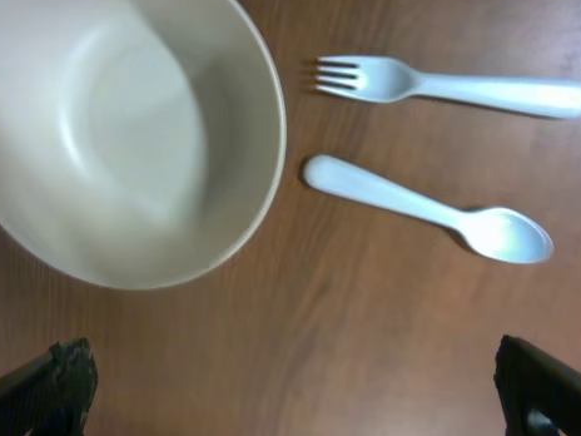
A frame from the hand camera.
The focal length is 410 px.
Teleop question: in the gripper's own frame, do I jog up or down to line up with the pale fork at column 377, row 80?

Up.

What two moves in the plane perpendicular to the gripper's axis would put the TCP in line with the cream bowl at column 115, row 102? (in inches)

Left: 4.3 inches; up: 1.1 inches.

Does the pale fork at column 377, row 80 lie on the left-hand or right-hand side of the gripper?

Right.

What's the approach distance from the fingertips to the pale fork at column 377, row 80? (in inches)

7.0 inches.

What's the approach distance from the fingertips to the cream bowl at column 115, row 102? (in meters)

0.190 meters.

